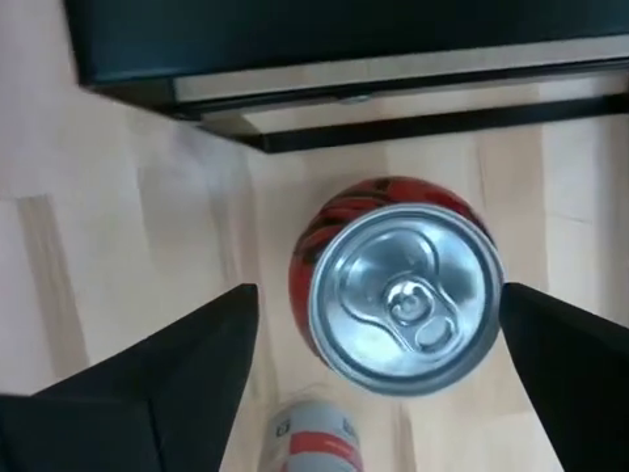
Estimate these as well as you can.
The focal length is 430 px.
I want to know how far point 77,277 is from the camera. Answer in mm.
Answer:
237
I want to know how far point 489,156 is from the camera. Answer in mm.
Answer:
228
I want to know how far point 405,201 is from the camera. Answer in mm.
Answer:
112
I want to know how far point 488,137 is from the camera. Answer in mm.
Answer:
226
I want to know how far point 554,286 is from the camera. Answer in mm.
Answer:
238
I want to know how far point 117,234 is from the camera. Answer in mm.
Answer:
234
